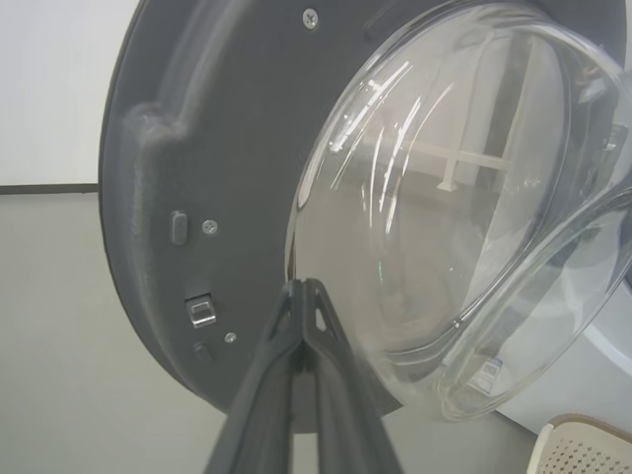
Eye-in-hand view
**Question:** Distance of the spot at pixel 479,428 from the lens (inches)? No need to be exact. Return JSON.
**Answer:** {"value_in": 22}

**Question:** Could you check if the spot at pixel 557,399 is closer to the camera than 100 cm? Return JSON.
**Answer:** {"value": true}

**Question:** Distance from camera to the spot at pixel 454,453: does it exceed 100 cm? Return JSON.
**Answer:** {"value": false}

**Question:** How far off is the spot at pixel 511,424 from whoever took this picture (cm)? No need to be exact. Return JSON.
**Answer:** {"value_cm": 55}

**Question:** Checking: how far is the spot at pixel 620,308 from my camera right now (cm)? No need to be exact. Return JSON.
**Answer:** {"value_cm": 40}

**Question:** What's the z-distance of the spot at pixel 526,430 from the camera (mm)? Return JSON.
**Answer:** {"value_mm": 546}

